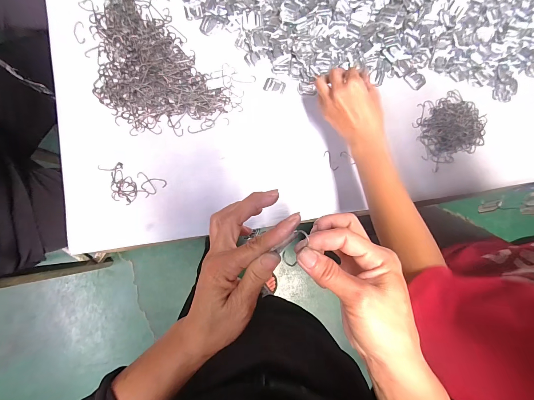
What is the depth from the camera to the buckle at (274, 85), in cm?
45.0
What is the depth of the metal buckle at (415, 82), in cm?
47.9
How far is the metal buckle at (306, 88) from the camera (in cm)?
45.1
